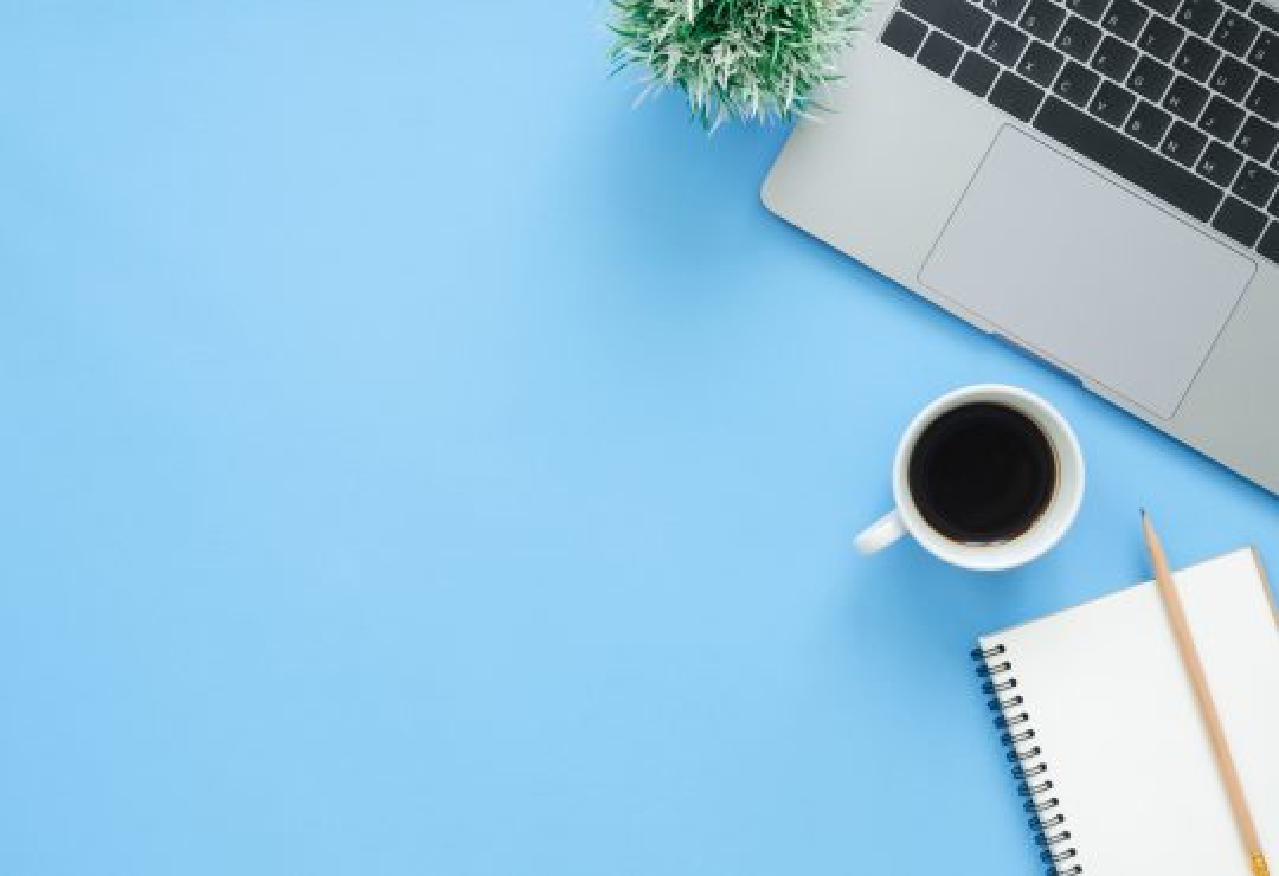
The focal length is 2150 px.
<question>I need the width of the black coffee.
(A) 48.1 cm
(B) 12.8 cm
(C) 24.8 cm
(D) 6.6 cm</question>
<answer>D</answer>
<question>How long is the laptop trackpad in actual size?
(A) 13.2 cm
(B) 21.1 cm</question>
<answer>A</answer>
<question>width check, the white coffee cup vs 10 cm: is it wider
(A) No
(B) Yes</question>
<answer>A</answer>
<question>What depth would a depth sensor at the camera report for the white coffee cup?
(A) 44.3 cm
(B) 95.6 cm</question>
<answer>B</answer>
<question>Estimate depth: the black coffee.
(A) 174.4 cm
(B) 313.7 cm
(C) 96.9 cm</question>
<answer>C</answer>
